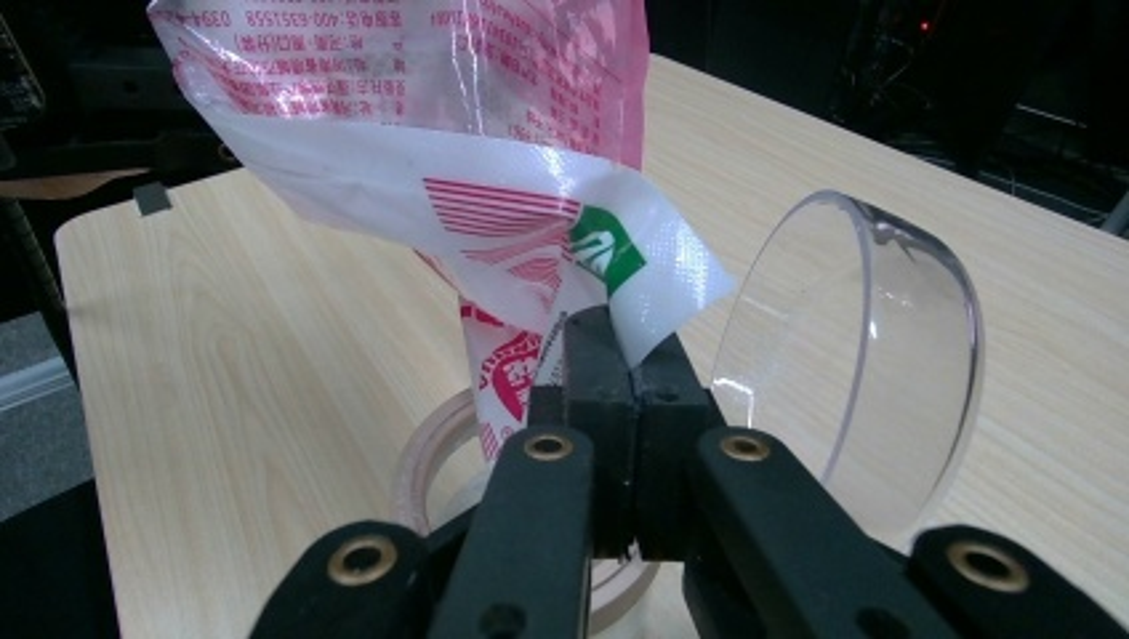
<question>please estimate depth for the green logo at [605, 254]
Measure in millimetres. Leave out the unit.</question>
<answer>105</answer>
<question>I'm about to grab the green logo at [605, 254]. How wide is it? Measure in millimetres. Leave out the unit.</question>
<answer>13</answer>
